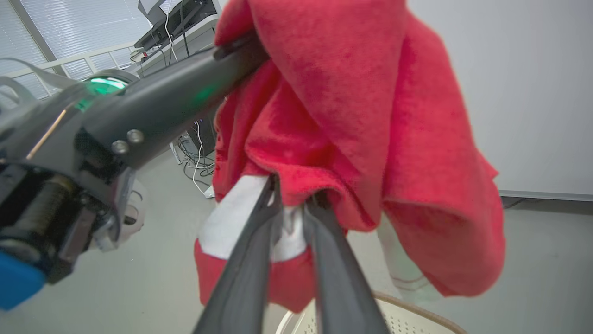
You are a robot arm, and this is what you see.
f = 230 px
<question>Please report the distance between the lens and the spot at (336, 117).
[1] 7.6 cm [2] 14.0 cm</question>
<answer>[1] 7.6 cm</answer>
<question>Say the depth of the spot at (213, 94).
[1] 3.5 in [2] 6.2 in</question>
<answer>[1] 3.5 in</answer>
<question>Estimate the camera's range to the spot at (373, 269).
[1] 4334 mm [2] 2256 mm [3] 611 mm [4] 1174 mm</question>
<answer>[3] 611 mm</answer>
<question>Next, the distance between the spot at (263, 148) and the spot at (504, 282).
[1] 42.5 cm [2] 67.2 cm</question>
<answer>[2] 67.2 cm</answer>
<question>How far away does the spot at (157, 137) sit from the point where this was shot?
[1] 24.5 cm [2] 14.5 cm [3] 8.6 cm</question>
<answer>[3] 8.6 cm</answer>
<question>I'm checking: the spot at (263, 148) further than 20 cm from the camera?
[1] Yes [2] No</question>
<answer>[2] No</answer>
